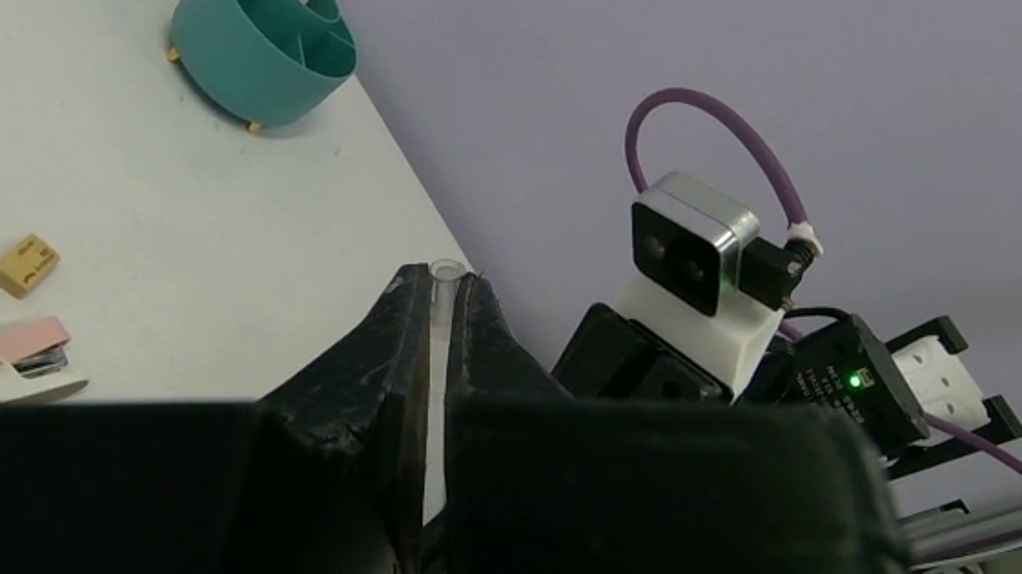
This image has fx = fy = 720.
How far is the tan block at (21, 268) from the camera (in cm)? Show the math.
Actual span ≈ 3.3 cm
Opposite edges: (3, 287), (46, 243)
Apparent span = sqrt((46 - 3)^2 + (287 - 243)^2) = 62 px
Depth = focal length * actual span / apparent span = 720 * 3.3 / 62 = 38.3 cm
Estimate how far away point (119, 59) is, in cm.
55.9
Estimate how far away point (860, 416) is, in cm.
28.1
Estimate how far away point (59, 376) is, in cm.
36.6
